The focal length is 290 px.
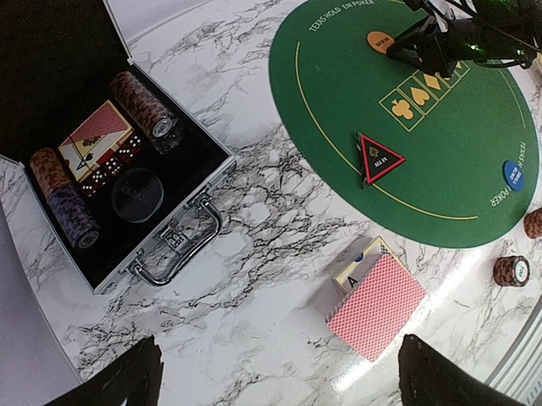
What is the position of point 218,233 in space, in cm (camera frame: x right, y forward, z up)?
(-6.0, 29.1, -2.5)

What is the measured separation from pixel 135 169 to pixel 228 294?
0.562ft

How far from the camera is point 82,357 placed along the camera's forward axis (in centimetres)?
25.0

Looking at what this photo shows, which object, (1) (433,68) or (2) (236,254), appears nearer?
(2) (236,254)

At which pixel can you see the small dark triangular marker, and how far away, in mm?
[378,160], 310 mm

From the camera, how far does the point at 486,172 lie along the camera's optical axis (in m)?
0.328

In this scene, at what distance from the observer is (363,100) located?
1.119ft

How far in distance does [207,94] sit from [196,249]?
0.193 meters

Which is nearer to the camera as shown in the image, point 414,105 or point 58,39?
point 58,39

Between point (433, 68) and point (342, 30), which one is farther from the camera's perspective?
point (342, 30)

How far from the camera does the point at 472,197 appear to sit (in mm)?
317

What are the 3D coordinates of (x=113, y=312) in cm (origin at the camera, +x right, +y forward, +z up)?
(-17.9, 26.7, -11.5)

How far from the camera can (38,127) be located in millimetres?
259

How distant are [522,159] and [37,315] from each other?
0.739 meters

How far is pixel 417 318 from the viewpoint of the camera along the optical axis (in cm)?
28.0

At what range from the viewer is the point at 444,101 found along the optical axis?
0.352 meters

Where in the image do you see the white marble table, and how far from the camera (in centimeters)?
[255,280], 28.4 centimeters

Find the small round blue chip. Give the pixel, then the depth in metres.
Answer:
[512, 175], 0.328 metres

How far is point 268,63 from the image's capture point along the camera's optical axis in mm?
350
